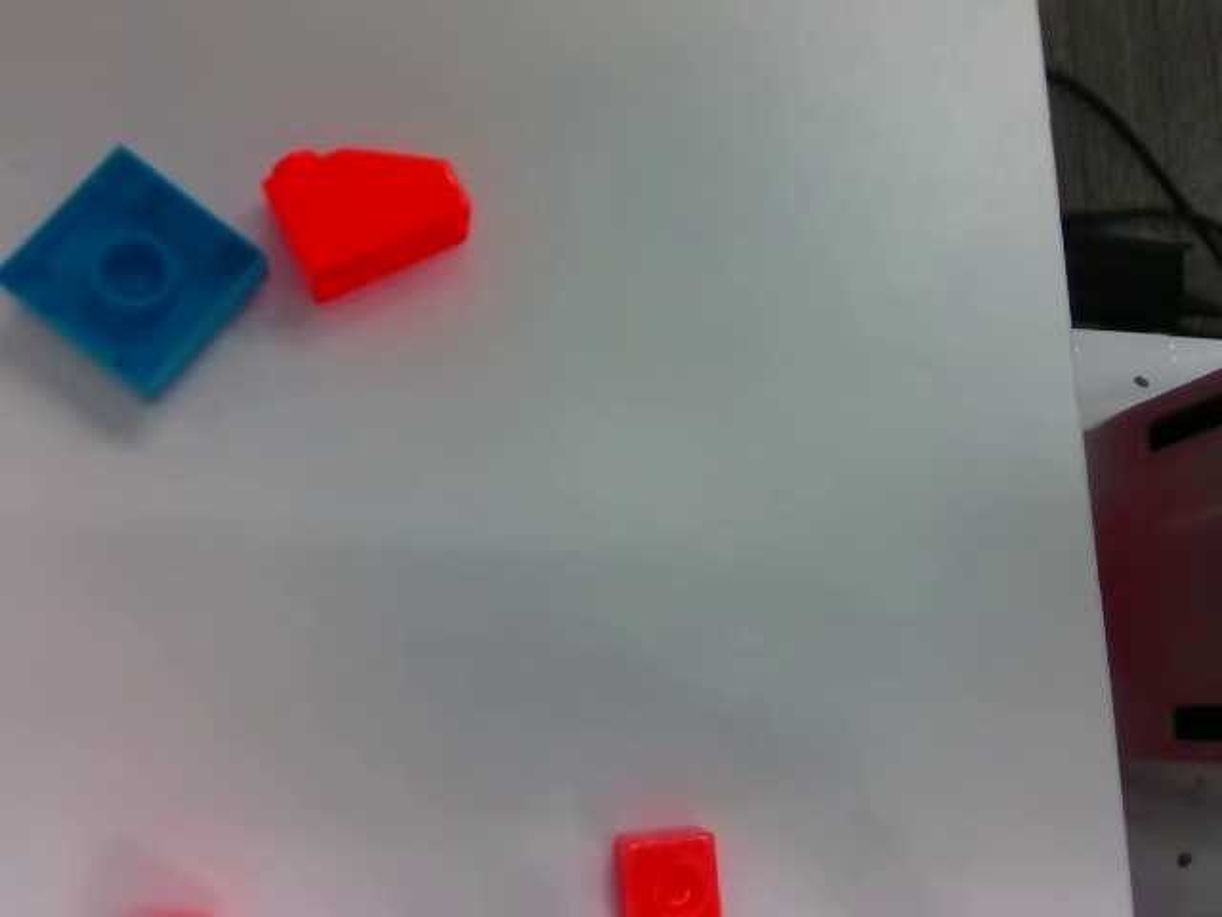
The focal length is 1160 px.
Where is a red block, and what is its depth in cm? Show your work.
Position in the image: (363, 214)
Edge pixels: (286, 237), (449, 166)
Apparent size = sqrt((449 - 286)^2 + (237 - 166)^2) = 178 px
Actual size ≈ 3.2 cm
Distance = focal length * actual size / apparent size = 1160 * 3.2 / 178 = 20.9 cm
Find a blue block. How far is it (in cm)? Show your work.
Position in the image: (138, 276)
Edge pixels: (59, 211), (214, 334)
Apparent size = sqrt((214 - 59)^2 + (334 - 211)^2) = 198 px
Actual size ≈ 3.3 cm
Distance = focal length * actual size / apparent size = 1160 * 3.3 / 198 = 19.3 cm
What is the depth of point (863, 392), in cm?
23.1
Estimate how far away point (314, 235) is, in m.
0.205
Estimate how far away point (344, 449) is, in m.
0.212
